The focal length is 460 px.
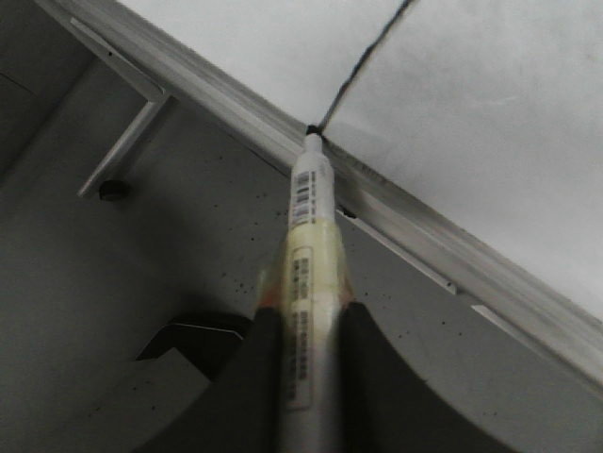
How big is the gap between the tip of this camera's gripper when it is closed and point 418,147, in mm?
78

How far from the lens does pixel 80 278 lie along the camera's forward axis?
1.15 metres

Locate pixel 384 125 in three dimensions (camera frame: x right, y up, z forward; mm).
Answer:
(28, 31, 161)

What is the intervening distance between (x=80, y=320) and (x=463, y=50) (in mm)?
1191

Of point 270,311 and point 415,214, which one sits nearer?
point 270,311

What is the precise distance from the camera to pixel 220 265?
1.09 meters

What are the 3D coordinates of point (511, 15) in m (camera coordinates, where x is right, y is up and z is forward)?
(0.053, 0.052, 0.121)

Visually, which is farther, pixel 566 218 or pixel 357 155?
pixel 357 155

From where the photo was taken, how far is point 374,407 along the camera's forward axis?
2.85 inches

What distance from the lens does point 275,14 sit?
16.1 cm

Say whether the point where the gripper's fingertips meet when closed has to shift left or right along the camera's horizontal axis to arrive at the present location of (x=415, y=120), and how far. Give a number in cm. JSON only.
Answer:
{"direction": "right", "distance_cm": 3.6}

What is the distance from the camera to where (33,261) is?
46.39 inches

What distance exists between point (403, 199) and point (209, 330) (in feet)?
2.70

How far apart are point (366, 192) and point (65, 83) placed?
1.33 m

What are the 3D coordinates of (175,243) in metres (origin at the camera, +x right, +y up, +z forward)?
(-0.314, -0.066, 1.119)

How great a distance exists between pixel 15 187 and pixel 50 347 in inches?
17.04

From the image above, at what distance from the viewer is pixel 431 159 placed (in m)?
0.16

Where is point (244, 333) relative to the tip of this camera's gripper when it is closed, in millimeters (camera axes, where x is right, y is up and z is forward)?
(-123, -203, 812)

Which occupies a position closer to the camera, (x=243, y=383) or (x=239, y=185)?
(x=243, y=383)

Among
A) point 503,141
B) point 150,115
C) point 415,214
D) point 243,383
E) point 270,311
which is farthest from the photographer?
point 150,115

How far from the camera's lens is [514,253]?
0.16 m

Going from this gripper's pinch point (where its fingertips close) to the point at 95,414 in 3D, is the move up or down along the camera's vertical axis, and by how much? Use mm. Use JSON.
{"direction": "down", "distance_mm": 234}

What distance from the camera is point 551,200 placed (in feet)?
0.46

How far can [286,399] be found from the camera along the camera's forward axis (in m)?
0.09

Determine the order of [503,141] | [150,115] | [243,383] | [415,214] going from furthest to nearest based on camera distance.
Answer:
[150,115], [415,214], [503,141], [243,383]

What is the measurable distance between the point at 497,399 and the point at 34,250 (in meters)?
1.14

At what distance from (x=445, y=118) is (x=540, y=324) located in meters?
0.08
